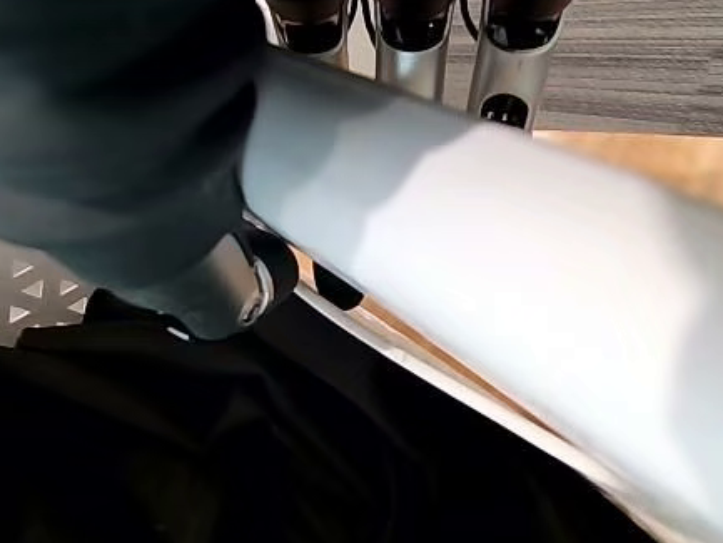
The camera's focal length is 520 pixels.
(1) Pixel (184,318) is how far from the camera? I need it in m.
Solution: Somewhere near 0.100 meters.
(2) Using depth, how far is pixel (682,258) from pixel (393,81)? I need it in m.
Solution: Somewhere around 0.076 meters.
(3) Work out whether pixel (510,91) or pixel (573,176) is the more distant one.
Solution: Pixel (510,91).
(4) Check which of pixel (172,199) and pixel (393,81) is farther from the camera.
Solution: Pixel (393,81) is the more distant one.
